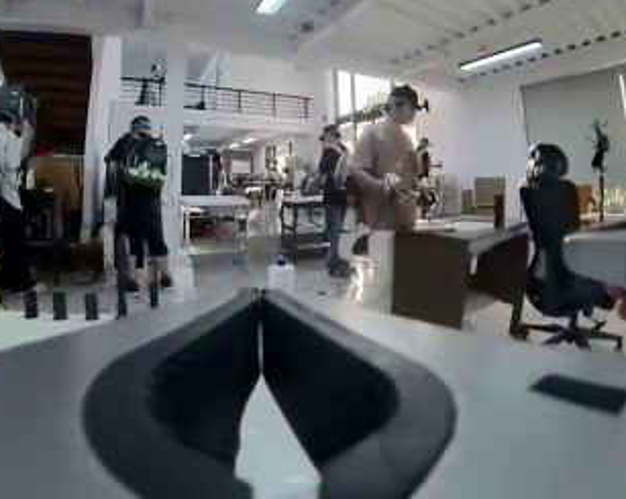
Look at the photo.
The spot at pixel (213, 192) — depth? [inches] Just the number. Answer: 137.7
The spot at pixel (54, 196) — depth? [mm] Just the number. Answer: 2137
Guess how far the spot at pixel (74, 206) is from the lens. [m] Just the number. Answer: 2.571
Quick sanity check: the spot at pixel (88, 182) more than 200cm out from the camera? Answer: yes
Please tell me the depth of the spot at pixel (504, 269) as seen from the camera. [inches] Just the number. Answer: 76.0
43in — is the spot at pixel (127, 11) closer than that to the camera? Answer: no
